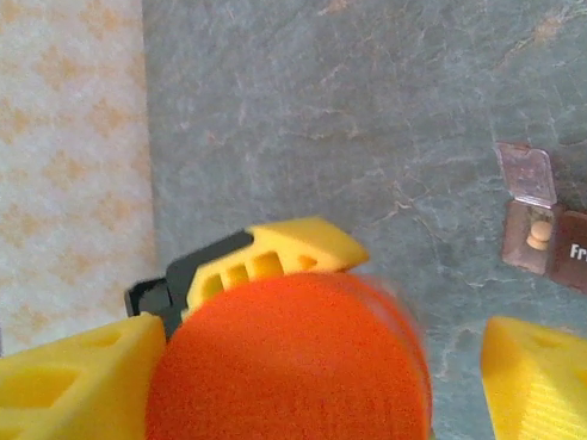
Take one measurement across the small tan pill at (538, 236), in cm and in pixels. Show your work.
Real size ≈ 1.6 cm
Endpoints: (535, 249), (544, 220)
Size in pixels = √((544 − 535)² + (249 − 220)²) = 30 px
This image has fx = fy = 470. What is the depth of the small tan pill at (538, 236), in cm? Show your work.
Distance from the camera = focal length × real size / size in pixels = 470 × 1.6 / 30 = 25.1 cm
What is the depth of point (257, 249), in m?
0.155
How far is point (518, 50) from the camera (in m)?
0.264
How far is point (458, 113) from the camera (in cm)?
29.6
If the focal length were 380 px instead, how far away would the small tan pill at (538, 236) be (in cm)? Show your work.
Distance from the camera = focal length × real size / size in pixels = 380 × 1.6 / 30 = 20.3 cm
